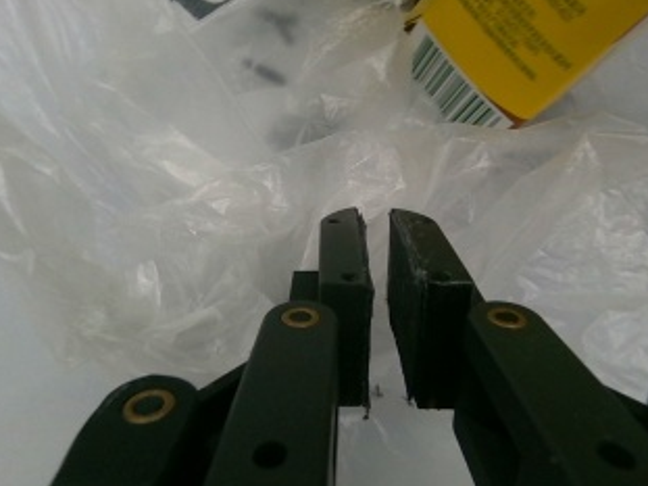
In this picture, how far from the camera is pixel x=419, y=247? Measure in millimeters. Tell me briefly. Pixel x=419, y=247 appears at a camera distance of 87mm.
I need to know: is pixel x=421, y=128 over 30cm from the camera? nope
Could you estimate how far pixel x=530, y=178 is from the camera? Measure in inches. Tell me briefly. Pixel x=530, y=178 sits 5.6in from the camera.
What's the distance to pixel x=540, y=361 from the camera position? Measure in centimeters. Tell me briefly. Along the camera's viewing axis, pixel x=540, y=361 is 6.3cm out.
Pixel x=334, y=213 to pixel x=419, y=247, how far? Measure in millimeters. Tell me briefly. The 3D distance between pixel x=334, y=213 and pixel x=419, y=247 comes to 25mm.
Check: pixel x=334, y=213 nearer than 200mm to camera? yep
